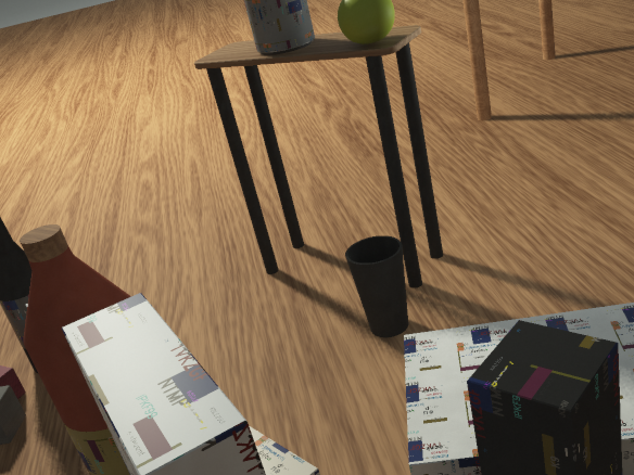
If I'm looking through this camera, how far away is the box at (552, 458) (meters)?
0.452

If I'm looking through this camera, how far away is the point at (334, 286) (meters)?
1.020

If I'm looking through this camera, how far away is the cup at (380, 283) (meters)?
0.843

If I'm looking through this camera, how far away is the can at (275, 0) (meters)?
0.878

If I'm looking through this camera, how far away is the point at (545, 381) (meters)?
0.451

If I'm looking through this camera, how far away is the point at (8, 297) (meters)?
0.934

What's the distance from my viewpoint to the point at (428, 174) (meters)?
0.972

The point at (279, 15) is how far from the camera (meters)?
0.886

